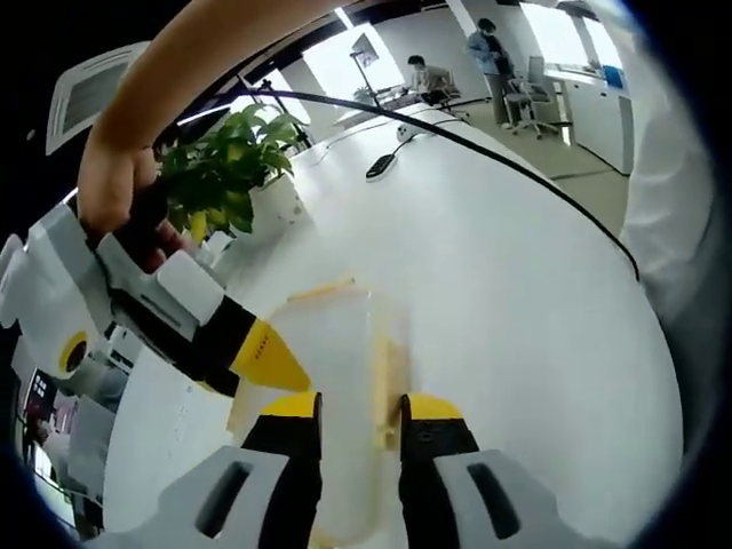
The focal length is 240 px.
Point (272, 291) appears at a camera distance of 371mm.
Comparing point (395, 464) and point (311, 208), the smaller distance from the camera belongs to point (395, 464).
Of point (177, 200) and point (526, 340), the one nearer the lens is point (526, 340).
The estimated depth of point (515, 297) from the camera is 184mm.
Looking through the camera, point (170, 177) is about 300mm away.
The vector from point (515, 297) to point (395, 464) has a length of 167mm.
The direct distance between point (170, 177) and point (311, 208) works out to 332mm.
